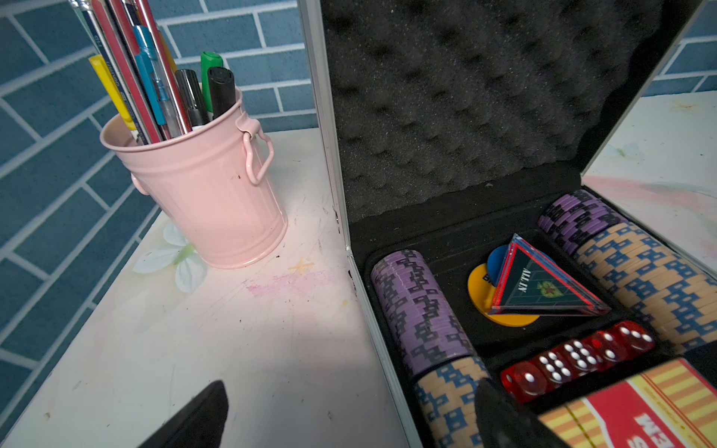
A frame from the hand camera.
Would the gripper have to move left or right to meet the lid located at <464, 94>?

Right.

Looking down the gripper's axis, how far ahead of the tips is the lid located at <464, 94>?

9.7 centimeters.

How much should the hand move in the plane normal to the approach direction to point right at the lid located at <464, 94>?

Right 6.3 centimeters / up 8.9 centimeters.

